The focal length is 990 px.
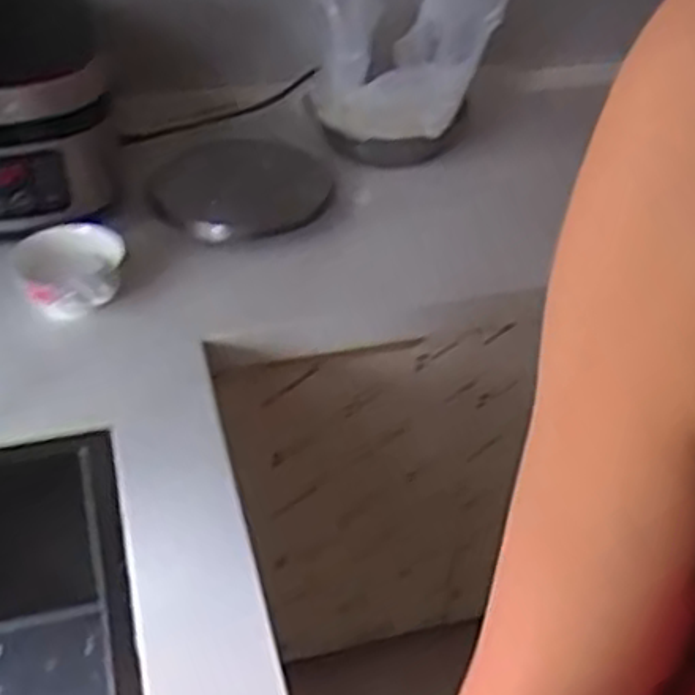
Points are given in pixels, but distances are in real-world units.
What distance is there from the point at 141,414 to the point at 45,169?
1.040 ft

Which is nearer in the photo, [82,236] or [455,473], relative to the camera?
[82,236]

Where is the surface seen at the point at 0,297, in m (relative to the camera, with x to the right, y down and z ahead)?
(-0.363, -0.052, 1.054)

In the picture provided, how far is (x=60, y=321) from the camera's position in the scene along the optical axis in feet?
3.442

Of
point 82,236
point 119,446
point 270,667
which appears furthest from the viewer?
point 82,236

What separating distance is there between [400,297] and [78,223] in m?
0.372

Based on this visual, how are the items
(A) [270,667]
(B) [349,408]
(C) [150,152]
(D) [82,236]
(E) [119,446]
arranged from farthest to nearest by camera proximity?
1. (C) [150,152]
2. (B) [349,408]
3. (D) [82,236]
4. (E) [119,446]
5. (A) [270,667]

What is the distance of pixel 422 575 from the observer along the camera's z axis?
1547mm

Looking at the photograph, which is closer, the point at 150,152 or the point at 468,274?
the point at 468,274

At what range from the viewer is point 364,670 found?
73.89 inches

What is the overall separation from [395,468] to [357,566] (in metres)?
0.212

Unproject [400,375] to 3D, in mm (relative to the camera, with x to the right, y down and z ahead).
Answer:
(65, 34, 1211)

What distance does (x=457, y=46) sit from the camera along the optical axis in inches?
47.15

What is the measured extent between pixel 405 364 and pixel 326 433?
14.3cm

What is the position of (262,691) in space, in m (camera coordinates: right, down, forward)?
(-0.059, 0.242, 0.702)

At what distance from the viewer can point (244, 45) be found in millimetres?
1456

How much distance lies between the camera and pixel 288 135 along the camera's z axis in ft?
4.910

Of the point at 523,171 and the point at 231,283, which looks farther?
the point at 523,171

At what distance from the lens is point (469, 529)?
1486mm

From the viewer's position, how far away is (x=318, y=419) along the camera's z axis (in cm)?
123.2

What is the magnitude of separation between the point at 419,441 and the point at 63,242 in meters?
0.517

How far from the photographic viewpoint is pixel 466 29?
117.8 cm

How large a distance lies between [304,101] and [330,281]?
1.376 ft
